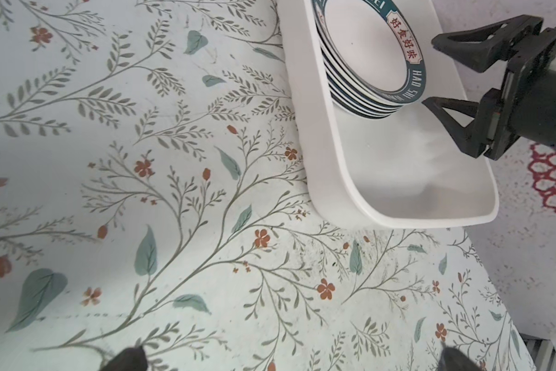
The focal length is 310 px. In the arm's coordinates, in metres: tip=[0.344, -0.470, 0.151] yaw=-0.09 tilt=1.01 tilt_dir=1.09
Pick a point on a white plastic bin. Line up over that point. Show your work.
White plastic bin: pixel (401, 182)
Where the gripper would land: (182, 350)
Offset right in the image ≈ 0.237 m
Offset up in the image ≈ 0.172 m
Image right, in the arm's axes = (cos(yaw), sin(yaw)) = (cos(-0.09), sin(-0.09)) = (0.996, -0.090)
Image up, in the arm's axes = (-sin(yaw), cos(yaw)) = (0.090, 0.996)
Move = offset right × image right + offset up × image up = 0.237 × (0.996, -0.090) + 0.172 × (0.090, 0.996) = (0.252, 0.150) m
Goal = tip + move = (0.344, -0.470) + (0.252, 0.150) = (0.596, -0.320) m
Length of the move = √(0.252² + 0.150²) = 0.293 m
Lined up to begin with (within 0.02 m)? 0.293 ≥ 0.02, so no
